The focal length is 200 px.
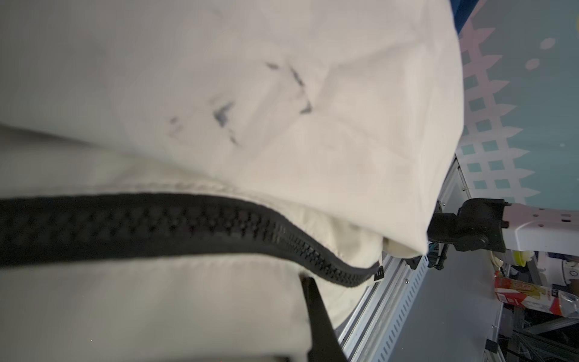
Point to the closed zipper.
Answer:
[187, 219]

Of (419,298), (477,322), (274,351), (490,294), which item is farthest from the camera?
(490,294)

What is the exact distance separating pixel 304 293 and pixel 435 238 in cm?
46.7

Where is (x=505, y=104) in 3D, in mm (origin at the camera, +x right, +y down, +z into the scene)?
(538, -169, 509)

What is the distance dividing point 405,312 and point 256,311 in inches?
18.79

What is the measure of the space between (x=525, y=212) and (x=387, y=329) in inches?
12.03

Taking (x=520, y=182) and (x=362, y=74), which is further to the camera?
(x=520, y=182)

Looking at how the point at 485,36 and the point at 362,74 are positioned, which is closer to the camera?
the point at 362,74

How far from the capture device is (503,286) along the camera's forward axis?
671 millimetres

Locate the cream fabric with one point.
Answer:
[282,93]

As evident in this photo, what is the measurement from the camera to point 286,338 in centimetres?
6.6

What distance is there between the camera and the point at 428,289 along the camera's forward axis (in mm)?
470

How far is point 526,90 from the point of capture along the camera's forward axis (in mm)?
474

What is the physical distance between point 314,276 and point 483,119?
716 millimetres

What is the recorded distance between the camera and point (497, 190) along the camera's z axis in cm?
61.0

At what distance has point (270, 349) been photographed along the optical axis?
61 mm

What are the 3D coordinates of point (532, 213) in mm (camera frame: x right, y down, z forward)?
(401, 59, 337)

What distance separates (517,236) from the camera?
0.338 m

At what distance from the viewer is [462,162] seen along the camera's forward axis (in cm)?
63.7
